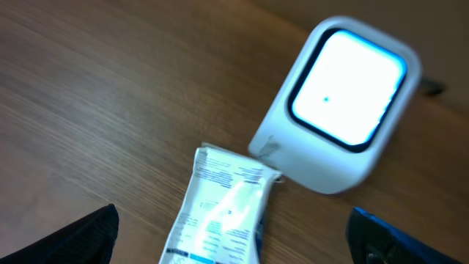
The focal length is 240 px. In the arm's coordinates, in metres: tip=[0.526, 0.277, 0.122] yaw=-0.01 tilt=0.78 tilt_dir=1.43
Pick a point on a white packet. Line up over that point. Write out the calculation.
White packet: at (212, 234)
Where the gripper would land: (215, 217)
Gap right in the picture ≈ -0.001 m
Gap up in the picture ≈ -0.013 m
Picture right, in the arm's axes = (cos(yaw), sin(yaw)) = (cos(-0.01), sin(-0.01)) = (1.000, -0.010)
Picture up, in the arm's axes = (-sin(yaw), cos(yaw)) = (0.010, 1.000)
Move = gap right * picture right + gap up * picture up = -0.001 * (1.000, -0.010) + (-0.013) * (0.010, 1.000) = (-0.001, -0.013) m
Target = tip + move = (0.526, 0.277) + (-0.001, -0.013) = (0.525, 0.264) m
Length of the move = sqrt((-0.001)^2 + (-0.013)^2) = 0.013 m
Lined up already (within 0.02 m)? 0.013 < 0.02, so yes
